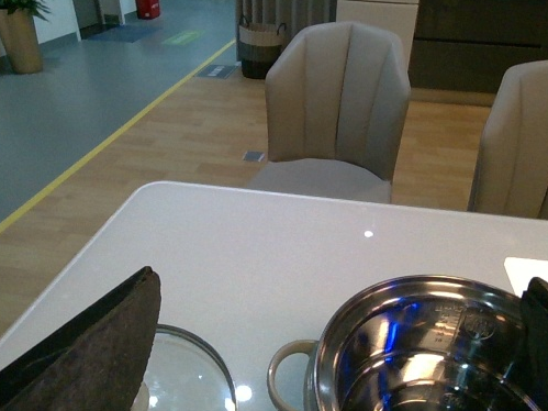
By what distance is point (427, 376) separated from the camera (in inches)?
16.50

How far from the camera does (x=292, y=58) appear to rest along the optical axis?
143.2 centimetres

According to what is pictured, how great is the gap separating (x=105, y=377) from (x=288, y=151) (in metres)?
1.516

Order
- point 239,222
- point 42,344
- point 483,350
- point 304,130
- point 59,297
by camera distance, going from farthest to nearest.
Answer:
point 304,130, point 239,222, point 59,297, point 483,350, point 42,344

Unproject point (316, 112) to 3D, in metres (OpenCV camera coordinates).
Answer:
(0.152, -0.326, 1.529)

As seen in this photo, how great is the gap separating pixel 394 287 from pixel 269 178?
1094 millimetres

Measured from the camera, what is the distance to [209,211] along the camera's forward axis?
78.8 cm

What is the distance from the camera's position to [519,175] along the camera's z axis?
1.125 metres

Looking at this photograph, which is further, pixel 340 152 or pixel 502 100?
pixel 340 152

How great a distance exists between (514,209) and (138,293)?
128.5cm

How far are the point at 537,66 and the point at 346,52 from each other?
0.591m

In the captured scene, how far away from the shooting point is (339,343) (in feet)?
1.194

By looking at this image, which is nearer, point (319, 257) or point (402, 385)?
point (402, 385)

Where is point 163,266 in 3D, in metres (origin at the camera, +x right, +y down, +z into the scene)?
(-0.164, 0.090, 0.665)

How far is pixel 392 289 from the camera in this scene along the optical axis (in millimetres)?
408

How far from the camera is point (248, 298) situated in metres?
0.607

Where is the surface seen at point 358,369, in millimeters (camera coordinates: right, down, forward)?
(78, 151, 402)

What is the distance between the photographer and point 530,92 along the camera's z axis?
1.055 metres

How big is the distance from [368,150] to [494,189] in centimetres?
48.4

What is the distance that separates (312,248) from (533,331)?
0.607m

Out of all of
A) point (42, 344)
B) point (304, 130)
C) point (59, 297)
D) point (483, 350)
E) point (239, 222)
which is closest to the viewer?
point (42, 344)

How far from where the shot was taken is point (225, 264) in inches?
26.35

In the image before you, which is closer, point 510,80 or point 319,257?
point 319,257
